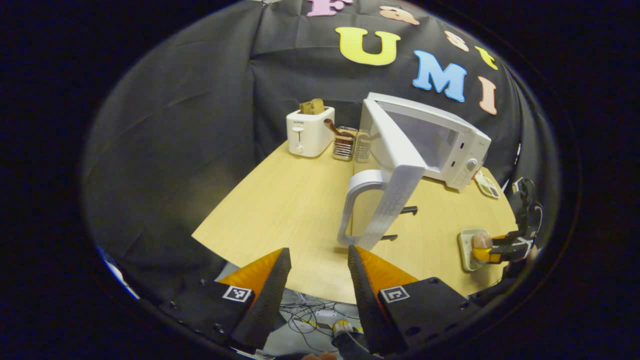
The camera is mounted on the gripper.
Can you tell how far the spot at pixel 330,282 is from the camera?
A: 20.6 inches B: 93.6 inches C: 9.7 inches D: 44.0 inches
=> C
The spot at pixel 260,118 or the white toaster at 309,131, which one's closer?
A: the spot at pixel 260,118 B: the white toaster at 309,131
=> B
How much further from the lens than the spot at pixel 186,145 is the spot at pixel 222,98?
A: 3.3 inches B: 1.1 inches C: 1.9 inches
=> A
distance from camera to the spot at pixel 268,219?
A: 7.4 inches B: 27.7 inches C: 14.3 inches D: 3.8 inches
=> C
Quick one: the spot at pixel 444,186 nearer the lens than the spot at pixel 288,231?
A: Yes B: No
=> B
